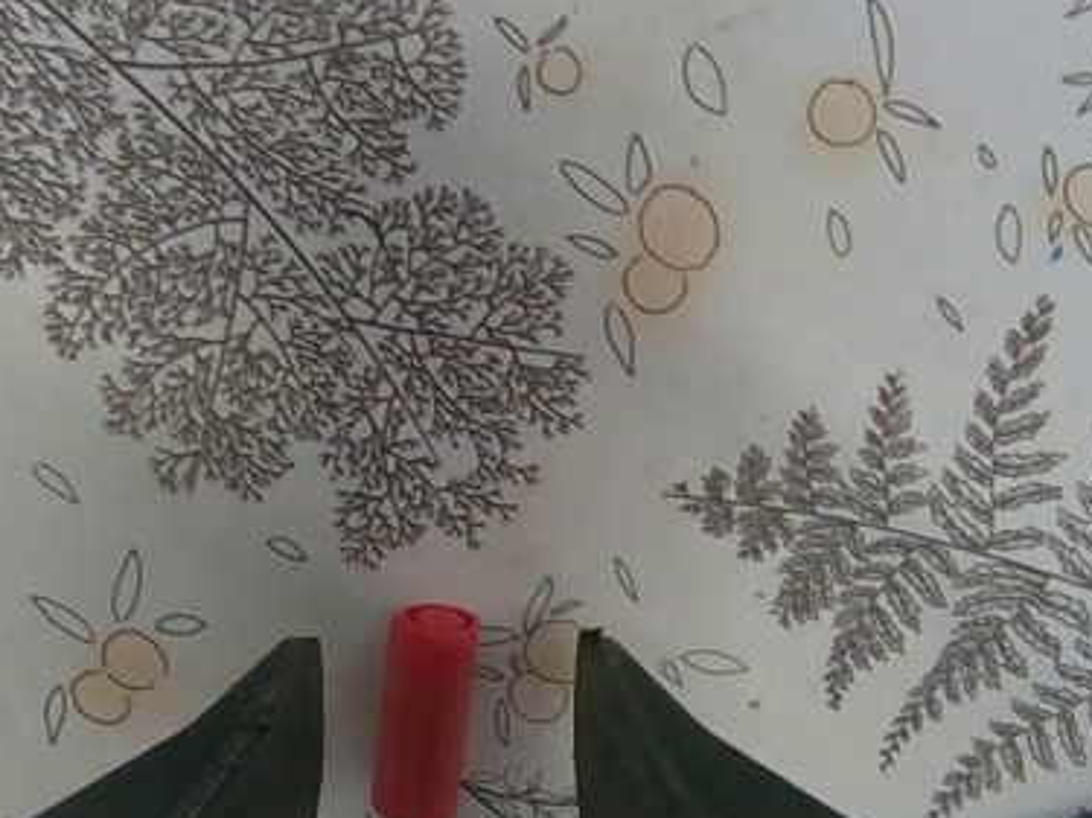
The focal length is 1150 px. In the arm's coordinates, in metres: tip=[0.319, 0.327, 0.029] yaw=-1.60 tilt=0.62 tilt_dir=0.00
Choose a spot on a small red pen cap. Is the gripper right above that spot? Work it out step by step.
Small red pen cap: pixel (435, 636)
Where the gripper would land: (449, 642)
Error right in the image ~ -0.002 m
Error up in the image ~ 0.001 m
Image right, in the arm's axes = (cos(yaw), sin(yaw)) = (cos(-1.60), sin(-1.60)) = (-0.029, -1.000)
Image up, in the arm's axes = (-sin(yaw), cos(yaw)) = (1.000, -0.029)
Move = error right * image right + error up * image up = -0.002 * (-0.029, -1.000) + 0.001 * (1.000, -0.029) = (0.001, 0.002) m
New position = tip + move = (0.319, 0.327) + (0.001, 0.002) = (0.320, 0.329) m
Length of the move = sqrt(0.001**2 + 0.002**2) = 0.002 m
Lined up (within 0.02 m)? 0.002 < 0.02, so yes
